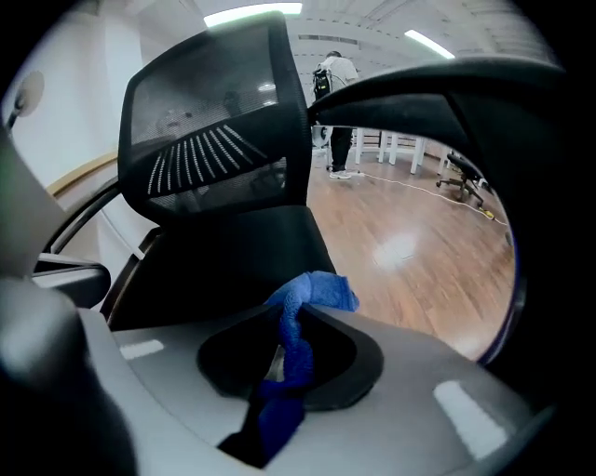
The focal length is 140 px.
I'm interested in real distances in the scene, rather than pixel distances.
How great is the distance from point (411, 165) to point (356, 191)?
179.3 cm

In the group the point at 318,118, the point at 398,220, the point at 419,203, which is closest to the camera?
the point at 318,118

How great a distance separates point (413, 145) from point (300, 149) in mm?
3967

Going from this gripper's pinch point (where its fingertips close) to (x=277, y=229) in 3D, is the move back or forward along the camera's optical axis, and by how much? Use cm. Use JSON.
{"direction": "forward", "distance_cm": 18.7}

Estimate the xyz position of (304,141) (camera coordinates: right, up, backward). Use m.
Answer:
(0.017, 0.160, -0.217)

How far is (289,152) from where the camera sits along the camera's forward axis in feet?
0.769

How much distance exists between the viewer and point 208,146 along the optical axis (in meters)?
0.233

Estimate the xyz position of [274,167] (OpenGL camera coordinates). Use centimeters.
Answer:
(-4.1, 13.1, -25.9)

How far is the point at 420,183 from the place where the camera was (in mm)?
1450

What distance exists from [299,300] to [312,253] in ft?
0.460

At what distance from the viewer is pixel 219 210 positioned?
1.135ft

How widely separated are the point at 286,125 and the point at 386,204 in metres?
1.279

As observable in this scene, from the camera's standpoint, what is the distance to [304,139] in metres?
0.215

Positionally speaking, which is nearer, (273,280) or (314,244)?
(273,280)

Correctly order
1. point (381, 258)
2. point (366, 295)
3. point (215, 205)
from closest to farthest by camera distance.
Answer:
point (215, 205), point (366, 295), point (381, 258)

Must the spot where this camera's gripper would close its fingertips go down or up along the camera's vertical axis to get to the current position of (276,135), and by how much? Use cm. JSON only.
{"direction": "up", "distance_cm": 22.7}

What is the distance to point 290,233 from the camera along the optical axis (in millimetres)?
279

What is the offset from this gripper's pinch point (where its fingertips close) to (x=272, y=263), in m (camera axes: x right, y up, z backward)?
(-0.031, 0.003, -0.125)

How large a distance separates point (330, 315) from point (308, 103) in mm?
286

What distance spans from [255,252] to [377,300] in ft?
2.041

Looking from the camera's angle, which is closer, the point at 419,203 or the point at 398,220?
the point at 398,220

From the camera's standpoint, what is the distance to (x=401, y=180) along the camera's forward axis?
5.004ft

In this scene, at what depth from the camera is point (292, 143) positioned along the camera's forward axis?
22.1cm

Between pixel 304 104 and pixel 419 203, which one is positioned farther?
pixel 419 203

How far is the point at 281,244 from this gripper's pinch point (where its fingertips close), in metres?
0.160

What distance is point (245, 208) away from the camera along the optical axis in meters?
0.352

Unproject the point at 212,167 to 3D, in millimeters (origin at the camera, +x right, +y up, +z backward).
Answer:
(-175, 142, -258)
